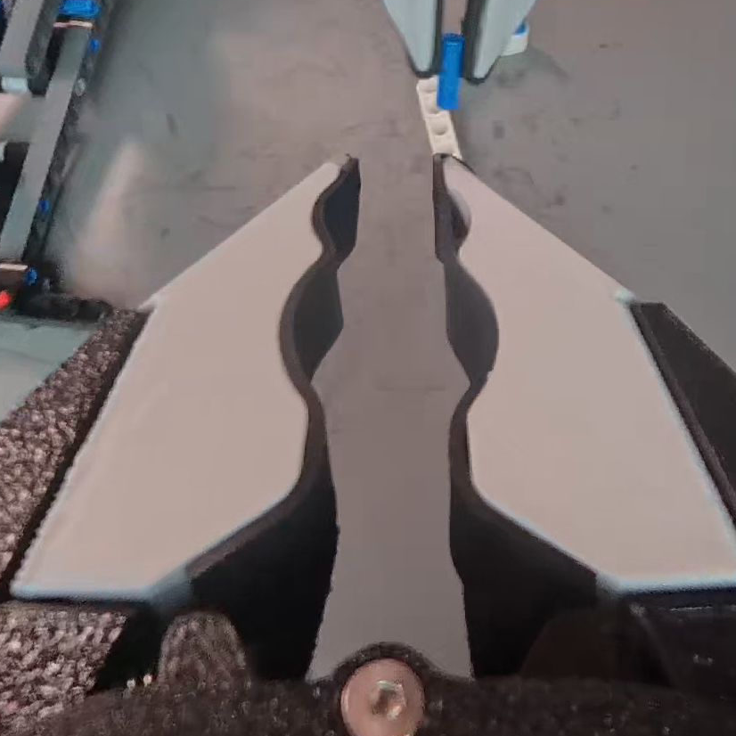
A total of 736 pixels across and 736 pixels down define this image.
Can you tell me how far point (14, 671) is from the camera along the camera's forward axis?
64 mm

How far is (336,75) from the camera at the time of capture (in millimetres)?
223

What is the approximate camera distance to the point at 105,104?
0.230 meters

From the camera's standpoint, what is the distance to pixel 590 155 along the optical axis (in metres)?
0.203

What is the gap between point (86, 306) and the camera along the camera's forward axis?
0.641 ft

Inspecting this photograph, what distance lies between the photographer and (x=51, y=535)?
73 mm
